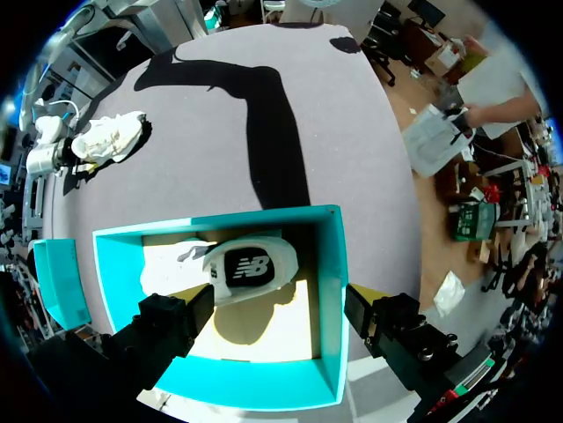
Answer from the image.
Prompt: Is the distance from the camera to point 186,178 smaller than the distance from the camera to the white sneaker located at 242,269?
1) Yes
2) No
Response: 2

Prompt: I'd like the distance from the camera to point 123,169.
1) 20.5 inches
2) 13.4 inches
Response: 2

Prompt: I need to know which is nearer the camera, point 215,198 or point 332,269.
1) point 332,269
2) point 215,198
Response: 1

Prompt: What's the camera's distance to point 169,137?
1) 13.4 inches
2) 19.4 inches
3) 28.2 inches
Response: 1

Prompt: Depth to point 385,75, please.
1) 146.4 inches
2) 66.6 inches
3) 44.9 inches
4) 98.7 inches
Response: 3

